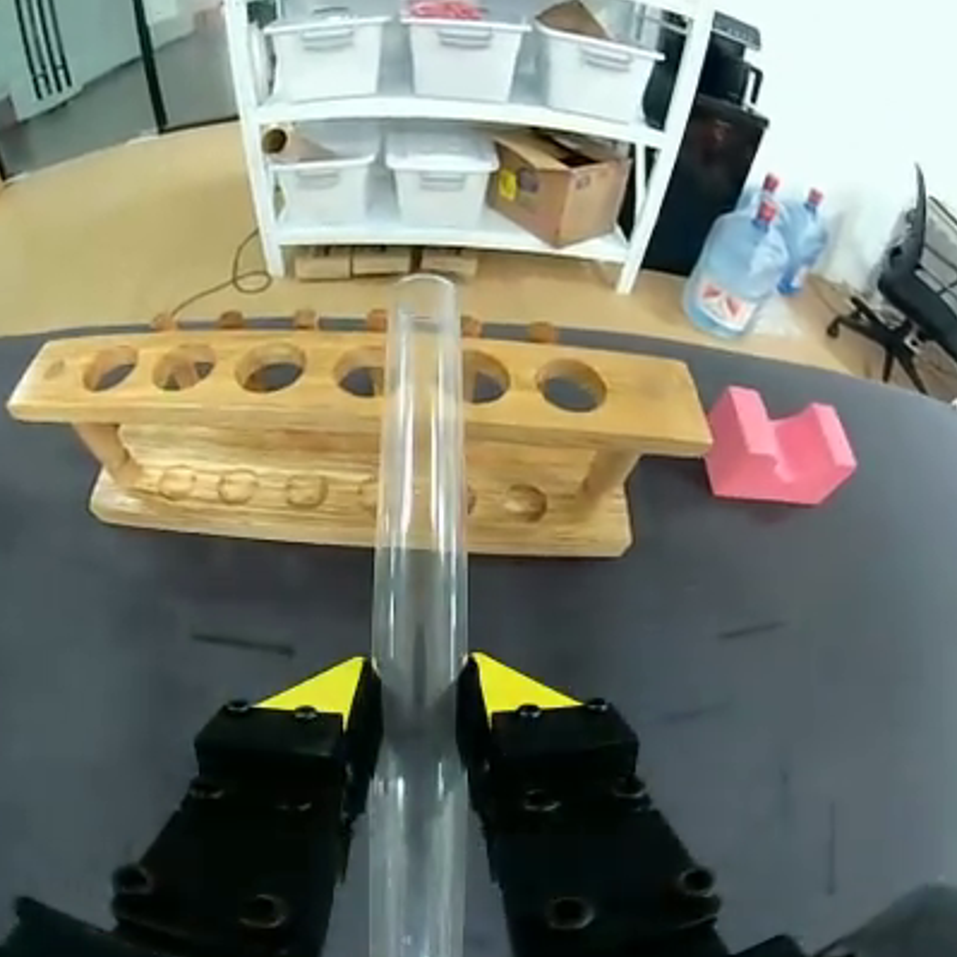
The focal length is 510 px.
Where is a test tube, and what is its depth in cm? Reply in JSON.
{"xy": [416, 811], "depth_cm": 9.1}
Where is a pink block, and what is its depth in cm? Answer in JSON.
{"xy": [795, 459], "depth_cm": 21.7}
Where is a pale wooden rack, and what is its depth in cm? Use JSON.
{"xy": [209, 456], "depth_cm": 20.6}
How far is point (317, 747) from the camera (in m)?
0.071
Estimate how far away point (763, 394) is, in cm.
27.3
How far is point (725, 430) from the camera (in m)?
0.219
